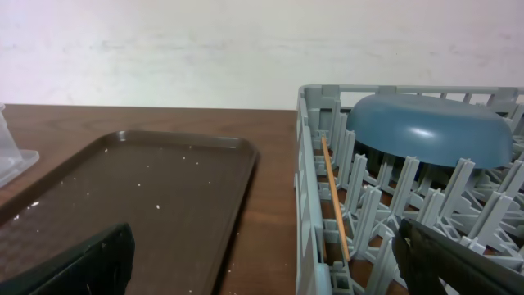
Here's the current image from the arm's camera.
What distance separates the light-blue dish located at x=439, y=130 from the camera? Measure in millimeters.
approx. 286 mm
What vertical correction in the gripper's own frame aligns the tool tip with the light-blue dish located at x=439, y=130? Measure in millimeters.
32 mm down
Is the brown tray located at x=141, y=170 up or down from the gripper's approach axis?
down
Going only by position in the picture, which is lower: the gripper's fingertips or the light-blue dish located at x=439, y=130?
the gripper's fingertips
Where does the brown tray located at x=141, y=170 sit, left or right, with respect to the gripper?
left
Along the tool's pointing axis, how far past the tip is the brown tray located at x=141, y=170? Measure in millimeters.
approx. 292 mm
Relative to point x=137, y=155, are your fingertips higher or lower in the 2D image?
lower
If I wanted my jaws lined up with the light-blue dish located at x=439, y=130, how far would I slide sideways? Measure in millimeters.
194 mm to the right
